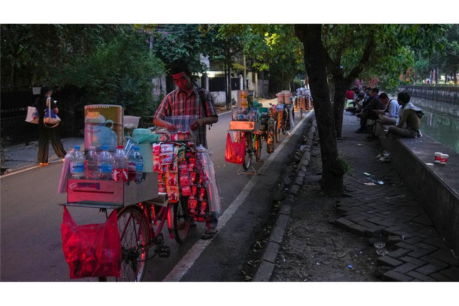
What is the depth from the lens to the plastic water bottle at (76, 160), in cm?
305.7
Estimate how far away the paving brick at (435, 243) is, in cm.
453.9
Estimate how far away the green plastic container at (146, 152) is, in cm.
350.0
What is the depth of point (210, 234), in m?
4.750
